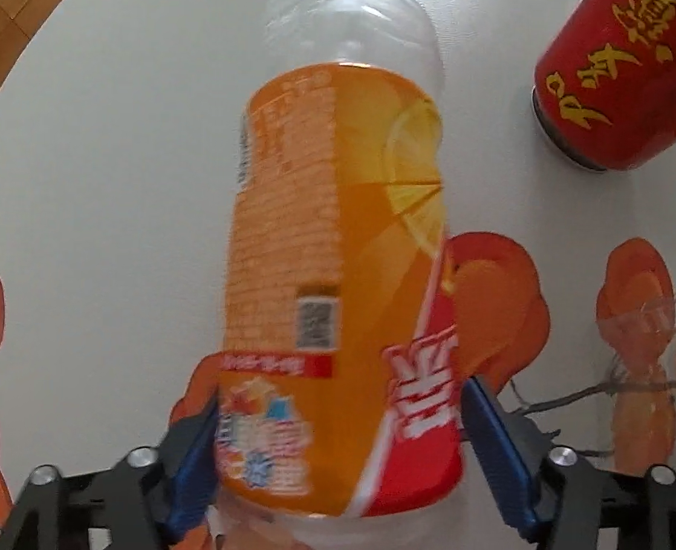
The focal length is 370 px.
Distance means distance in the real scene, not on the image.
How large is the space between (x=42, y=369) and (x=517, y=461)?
215mm

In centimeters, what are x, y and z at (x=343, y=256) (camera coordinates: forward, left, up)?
(8.8, -0.1, 0.4)

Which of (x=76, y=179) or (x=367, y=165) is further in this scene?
(x=76, y=179)

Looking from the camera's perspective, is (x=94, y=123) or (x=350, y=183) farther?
(x=94, y=123)

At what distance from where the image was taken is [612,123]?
100 millimetres

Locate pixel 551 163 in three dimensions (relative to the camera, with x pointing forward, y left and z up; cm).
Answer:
(14.6, -9.7, 5.3)

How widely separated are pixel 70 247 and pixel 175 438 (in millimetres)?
135

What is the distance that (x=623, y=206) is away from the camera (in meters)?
0.139

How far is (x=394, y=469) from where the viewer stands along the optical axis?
3.07 inches

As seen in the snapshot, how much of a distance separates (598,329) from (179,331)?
179 mm

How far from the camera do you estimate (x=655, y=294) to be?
130 mm

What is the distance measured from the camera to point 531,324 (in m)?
0.133

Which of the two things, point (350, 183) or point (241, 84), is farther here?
point (241, 84)

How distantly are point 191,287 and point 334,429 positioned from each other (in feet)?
0.318

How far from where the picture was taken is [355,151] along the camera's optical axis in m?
0.092

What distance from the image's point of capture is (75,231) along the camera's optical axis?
16.1 centimetres

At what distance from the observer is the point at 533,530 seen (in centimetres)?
5.7
